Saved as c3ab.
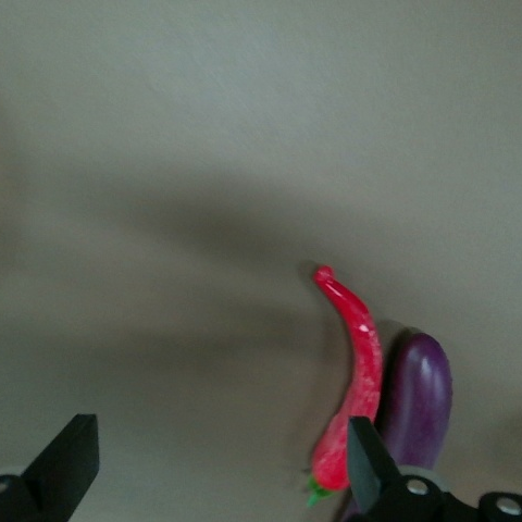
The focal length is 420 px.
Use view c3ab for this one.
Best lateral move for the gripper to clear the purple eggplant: left.
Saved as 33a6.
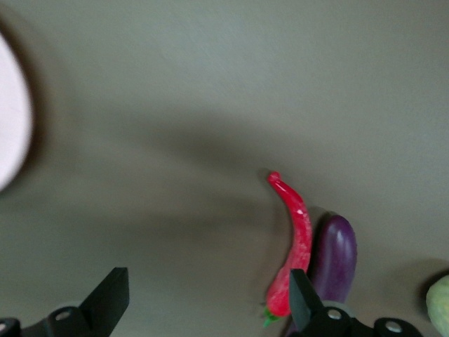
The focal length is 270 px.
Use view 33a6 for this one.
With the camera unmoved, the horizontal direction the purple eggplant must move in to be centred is left.
